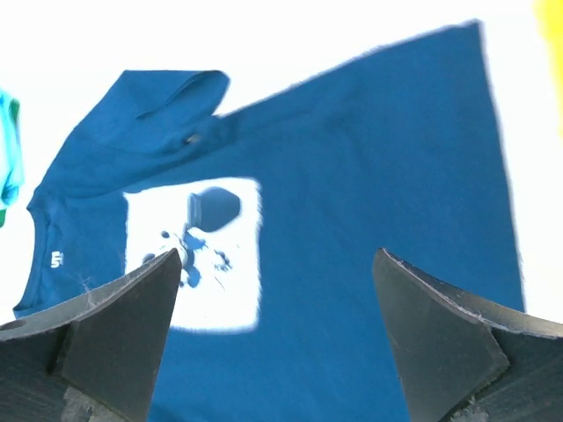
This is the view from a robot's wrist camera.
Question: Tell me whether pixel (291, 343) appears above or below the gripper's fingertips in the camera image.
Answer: Below.

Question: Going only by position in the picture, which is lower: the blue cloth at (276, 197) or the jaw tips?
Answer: The jaw tips.

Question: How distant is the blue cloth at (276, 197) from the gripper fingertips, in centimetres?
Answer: About 25.6 centimetres.

